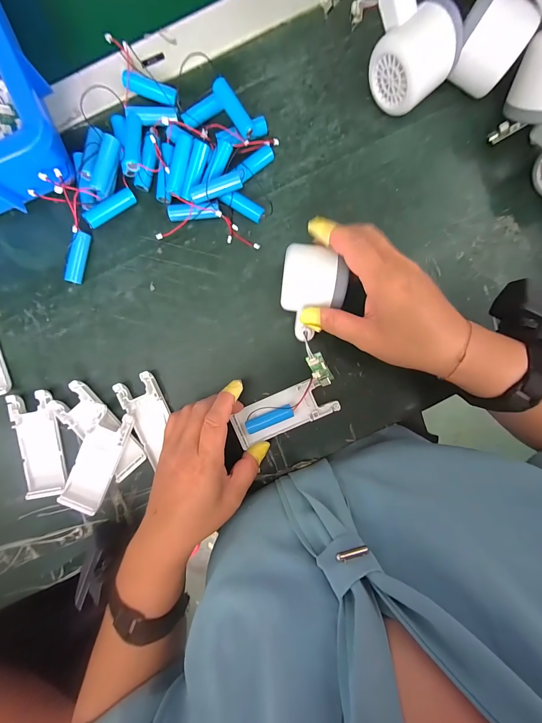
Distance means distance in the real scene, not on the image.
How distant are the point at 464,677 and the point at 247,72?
0.481 meters

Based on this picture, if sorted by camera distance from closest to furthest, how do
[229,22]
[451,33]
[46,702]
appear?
[451,33], [229,22], [46,702]

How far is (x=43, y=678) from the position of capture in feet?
1.148

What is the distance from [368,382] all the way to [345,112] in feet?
0.891

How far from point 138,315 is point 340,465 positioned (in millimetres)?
252

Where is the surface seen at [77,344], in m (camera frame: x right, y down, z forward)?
(-0.199, -0.018, 0.300)

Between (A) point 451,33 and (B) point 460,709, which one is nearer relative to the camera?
(B) point 460,709

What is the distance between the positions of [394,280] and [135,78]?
30.6 cm

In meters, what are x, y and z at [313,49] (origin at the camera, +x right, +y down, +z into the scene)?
(0.041, -0.305, 0.286)

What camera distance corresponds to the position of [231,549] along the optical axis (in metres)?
0.245

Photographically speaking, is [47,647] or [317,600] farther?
[47,647]

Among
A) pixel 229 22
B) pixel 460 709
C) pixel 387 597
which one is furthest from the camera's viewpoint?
pixel 229 22

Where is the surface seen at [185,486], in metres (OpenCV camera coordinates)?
(-0.069, 0.101, 0.236)

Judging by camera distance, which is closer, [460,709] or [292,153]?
[460,709]

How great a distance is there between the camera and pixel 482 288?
0.299 m

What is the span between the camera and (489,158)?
29.4 cm

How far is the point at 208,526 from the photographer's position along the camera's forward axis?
0.809 feet

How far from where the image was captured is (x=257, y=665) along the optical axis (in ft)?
0.592

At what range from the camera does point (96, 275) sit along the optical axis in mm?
296

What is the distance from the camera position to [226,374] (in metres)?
0.304

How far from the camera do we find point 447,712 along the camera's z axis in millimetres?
145

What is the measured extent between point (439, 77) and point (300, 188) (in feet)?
0.478
